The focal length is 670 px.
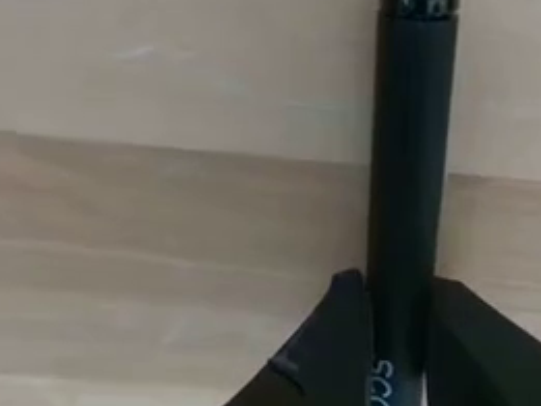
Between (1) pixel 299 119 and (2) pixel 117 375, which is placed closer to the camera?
(1) pixel 299 119

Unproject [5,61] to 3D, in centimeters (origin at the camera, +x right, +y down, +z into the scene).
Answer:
(-3.1, -1.7, 8.4)

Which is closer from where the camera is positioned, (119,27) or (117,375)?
(119,27)

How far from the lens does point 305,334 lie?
83mm

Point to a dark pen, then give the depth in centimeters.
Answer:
[407, 141], 8.3 centimeters

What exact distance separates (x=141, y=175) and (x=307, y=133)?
2.2 centimetres

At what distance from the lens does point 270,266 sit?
0.097 m

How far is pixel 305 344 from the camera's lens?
3.12 inches

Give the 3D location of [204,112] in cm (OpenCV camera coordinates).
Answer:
(-0.8, -1.1, 8.6)

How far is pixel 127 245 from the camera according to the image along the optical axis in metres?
0.096

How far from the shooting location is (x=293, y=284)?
0.321 feet

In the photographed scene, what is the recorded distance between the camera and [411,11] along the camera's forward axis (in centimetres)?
7.6

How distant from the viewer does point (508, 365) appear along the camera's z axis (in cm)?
7.3

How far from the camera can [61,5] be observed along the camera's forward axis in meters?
0.081

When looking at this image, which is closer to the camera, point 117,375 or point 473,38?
point 473,38

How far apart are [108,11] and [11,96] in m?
0.017

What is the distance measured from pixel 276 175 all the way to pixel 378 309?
0.95 inches
